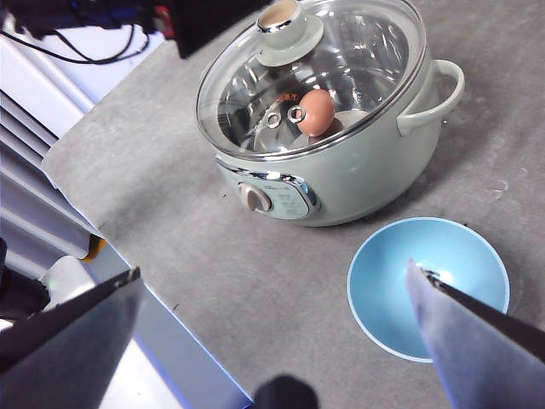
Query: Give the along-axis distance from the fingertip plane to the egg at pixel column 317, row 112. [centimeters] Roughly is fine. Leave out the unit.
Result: 31
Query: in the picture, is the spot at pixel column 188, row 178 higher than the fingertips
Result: yes
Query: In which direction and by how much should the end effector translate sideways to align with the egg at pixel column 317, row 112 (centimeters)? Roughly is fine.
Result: right 4
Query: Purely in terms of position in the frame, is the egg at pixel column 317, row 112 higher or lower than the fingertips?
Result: higher
